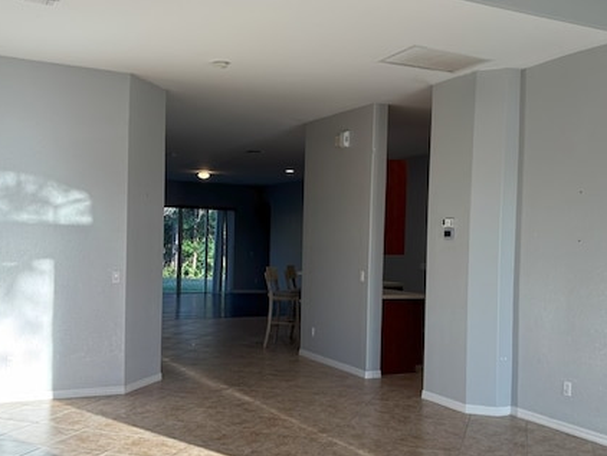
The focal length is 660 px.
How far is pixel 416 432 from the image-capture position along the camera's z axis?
4.96 m

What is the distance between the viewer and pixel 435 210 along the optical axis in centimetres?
607

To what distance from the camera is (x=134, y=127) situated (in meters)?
6.06

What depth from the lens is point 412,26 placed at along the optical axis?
4493 mm

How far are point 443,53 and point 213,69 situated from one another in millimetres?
1940

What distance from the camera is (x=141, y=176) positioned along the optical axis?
6230mm

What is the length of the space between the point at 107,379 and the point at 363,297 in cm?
275

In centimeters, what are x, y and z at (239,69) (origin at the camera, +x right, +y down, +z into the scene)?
(-55, -135, 569)

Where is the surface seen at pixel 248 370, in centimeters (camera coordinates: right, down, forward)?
(-61, 157, 721)

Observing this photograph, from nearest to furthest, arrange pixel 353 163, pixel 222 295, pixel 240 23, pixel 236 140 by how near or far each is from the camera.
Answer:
pixel 240 23
pixel 353 163
pixel 236 140
pixel 222 295

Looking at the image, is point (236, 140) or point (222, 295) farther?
point (222, 295)

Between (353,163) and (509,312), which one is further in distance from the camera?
(353,163)

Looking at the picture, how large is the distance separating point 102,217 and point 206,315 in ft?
21.6

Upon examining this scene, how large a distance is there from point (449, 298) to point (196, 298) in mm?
10697

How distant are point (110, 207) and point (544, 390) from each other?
400 centimetres

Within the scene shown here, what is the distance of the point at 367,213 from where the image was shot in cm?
707

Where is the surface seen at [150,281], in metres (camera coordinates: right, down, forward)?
(-1.50, 0.52, 6.45)

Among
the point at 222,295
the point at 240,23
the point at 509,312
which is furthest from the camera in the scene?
the point at 222,295

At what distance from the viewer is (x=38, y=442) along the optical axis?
4438 millimetres

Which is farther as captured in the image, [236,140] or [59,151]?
[236,140]

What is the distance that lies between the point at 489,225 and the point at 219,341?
4.85 m

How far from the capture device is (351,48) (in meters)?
5.00

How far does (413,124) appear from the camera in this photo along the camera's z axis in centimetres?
826
